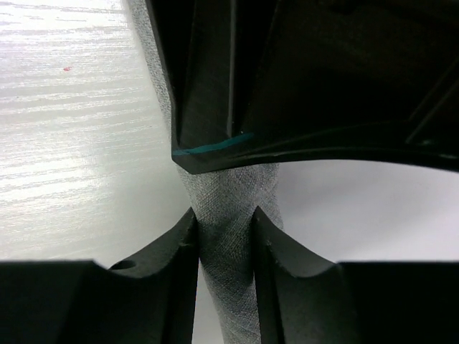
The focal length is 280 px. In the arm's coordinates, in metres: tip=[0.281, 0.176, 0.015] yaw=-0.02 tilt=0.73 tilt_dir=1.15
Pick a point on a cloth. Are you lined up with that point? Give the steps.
Cloth: pixel (225, 197)
Where the gripper would land if lowered straight down: (224, 211)
Error right in the image ≈ -0.009 m
Error up in the image ≈ 0.018 m
Image right, in the arm's axes = (cos(yaw), sin(yaw)) = (cos(-0.02), sin(-0.02)) = (1.000, -0.020)
Image up, in the arm's axes = (-sin(yaw), cos(yaw)) = (0.020, 1.000)
Move = error right × image right + error up × image up = -0.009 × (1.000, -0.020) + 0.018 × (0.020, 1.000) = (-0.009, 0.018) m
New position = tip + move = (0.281, 0.176) + (-0.009, 0.018) = (0.272, 0.194) m
Length of the move = √((-0.009)² + 0.018²) = 0.02012 m
Lined up (within 0.02 m)? 0.02012 ≥ 0.02, so no
